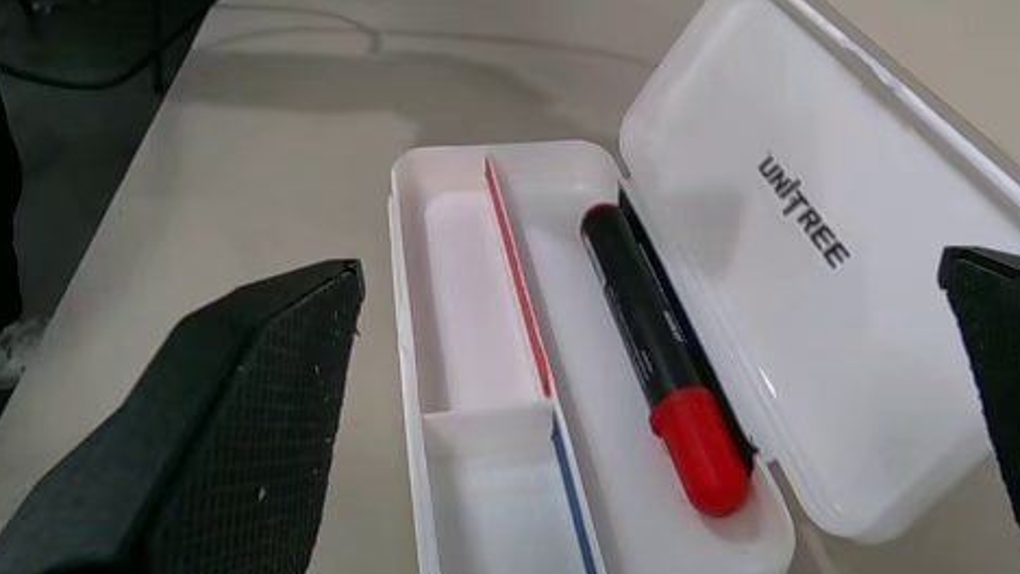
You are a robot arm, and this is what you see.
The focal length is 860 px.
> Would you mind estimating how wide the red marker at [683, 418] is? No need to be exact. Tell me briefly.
Best guess: 16 mm.
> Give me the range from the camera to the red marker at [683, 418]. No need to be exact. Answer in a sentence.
I'd say 224 mm.
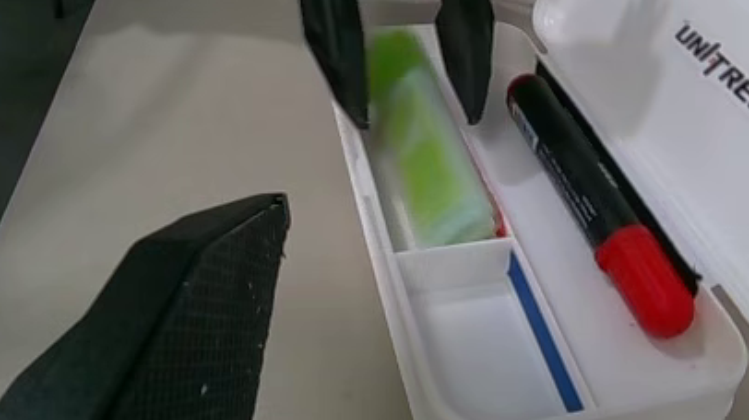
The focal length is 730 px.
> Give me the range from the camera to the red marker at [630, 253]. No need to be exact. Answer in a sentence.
I'd say 210 mm.
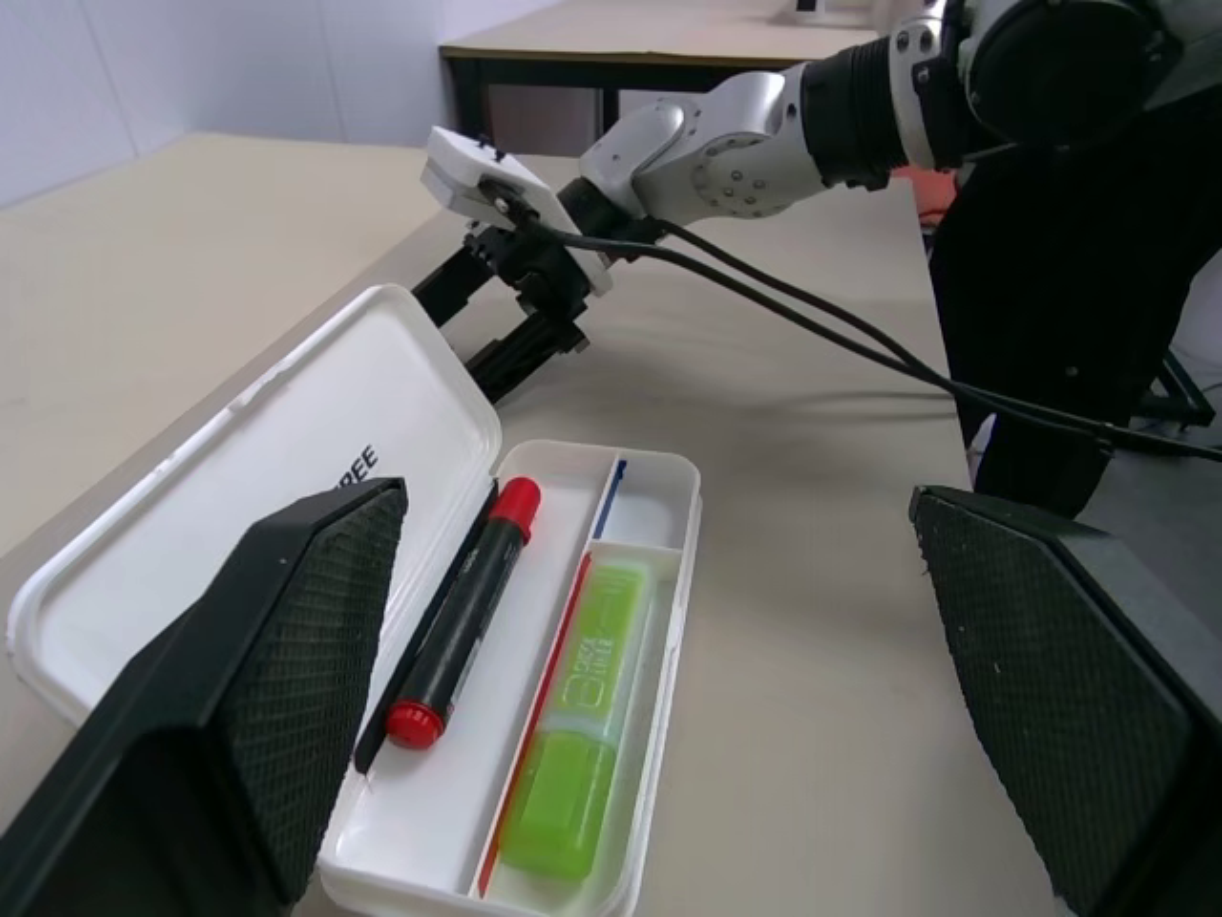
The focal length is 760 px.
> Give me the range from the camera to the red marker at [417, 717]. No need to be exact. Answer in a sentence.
I'd say 221 mm.
